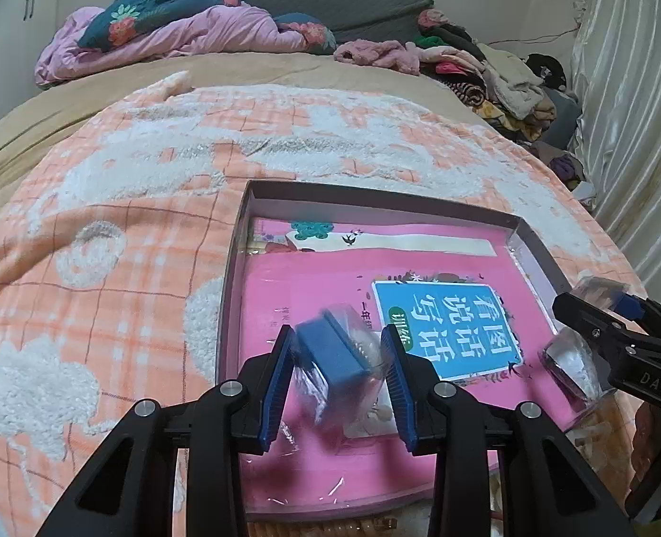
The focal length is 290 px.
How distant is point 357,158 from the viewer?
364 mm

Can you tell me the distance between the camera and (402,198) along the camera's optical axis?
10.19 inches

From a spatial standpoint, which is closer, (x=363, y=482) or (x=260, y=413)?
(x=260, y=413)

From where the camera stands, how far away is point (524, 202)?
0.407 meters

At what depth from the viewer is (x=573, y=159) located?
1124mm

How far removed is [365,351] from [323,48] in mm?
1456

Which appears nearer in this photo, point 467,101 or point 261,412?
point 261,412

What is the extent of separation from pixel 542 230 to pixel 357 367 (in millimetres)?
412

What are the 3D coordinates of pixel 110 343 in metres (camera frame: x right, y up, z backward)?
(-0.145, -0.050, -0.148)

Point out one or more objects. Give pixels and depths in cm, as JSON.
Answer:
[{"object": "blue box", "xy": [334, 358], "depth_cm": 10.4}]

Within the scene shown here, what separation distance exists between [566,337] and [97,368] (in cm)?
35.5

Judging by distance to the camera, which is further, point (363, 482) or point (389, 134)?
point (389, 134)

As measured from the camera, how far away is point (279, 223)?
0.247 meters

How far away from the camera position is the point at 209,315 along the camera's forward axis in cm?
17.9

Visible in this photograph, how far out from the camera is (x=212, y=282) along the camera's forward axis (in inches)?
7.67

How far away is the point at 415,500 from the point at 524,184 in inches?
22.49

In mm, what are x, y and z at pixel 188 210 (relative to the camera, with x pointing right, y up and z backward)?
(-121, 49, -225)

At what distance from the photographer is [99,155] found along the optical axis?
0.286m
